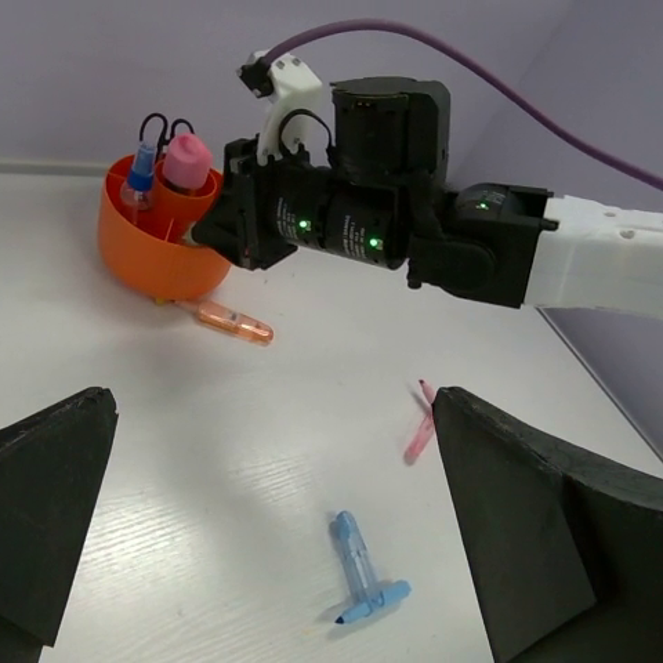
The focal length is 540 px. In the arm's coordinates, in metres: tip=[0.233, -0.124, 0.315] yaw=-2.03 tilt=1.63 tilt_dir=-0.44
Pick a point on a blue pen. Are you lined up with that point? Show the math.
Blue pen: at (370, 597)
Going straight down, the gripper lands at: (123, 656)
Gap right in the picture ≈ 0.185 m
Gap up in the picture ≈ 0.054 m
Picture right, in the arm's axes = (cos(yaw), sin(yaw)) = (cos(-2.03), sin(-2.03)) = (-0.443, -0.896)
Picture up, in the arm's axes = (-sin(yaw), cos(yaw)) = (0.896, -0.443)
Move = gap right × picture right + gap up × picture up = 0.185 × (-0.443, -0.896) + 0.054 × (0.896, -0.443) = (-0.034, -0.190) m
Goal = tip + move = (0.233, -0.124) + (-0.034, -0.190) = (0.199, -0.314) m
Distance to move = √((-0.034)² + (-0.190)²) = 0.193 m
Lined up (within 0.02 m)? 0.193 ≥ 0.02, so no
